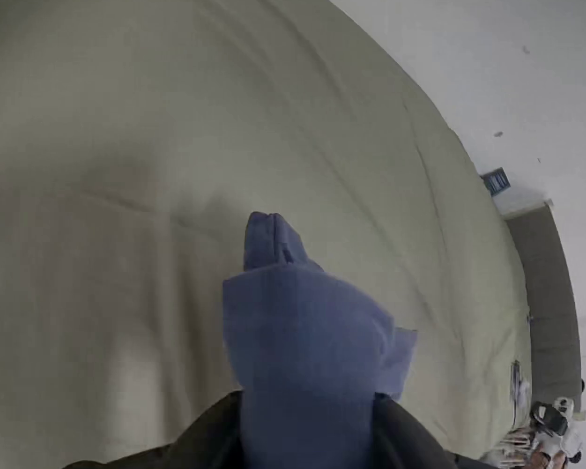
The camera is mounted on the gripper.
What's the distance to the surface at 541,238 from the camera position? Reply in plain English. About 42.3 inches.
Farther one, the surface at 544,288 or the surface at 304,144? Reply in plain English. It's the surface at 544,288.
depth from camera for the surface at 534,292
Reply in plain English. Its depth is about 38.9 inches.
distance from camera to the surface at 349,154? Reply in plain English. Roughly 11.2 inches from the viewpoint.
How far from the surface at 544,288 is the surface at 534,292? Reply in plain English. They're about 2.5 inches apart.
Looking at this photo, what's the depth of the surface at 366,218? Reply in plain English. 10.6 inches, roughly.
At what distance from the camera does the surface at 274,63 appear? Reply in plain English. Close to 10.1 inches.
